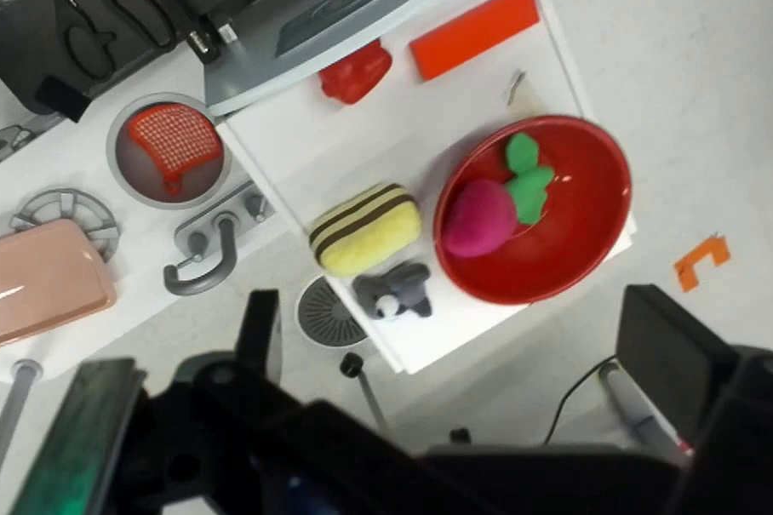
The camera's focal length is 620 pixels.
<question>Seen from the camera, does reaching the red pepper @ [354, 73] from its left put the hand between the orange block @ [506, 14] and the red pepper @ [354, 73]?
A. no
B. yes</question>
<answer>A</answer>
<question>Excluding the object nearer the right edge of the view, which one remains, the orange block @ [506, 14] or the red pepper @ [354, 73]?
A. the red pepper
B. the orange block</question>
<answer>A</answer>
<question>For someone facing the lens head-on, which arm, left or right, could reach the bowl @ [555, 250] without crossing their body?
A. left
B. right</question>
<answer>A</answer>
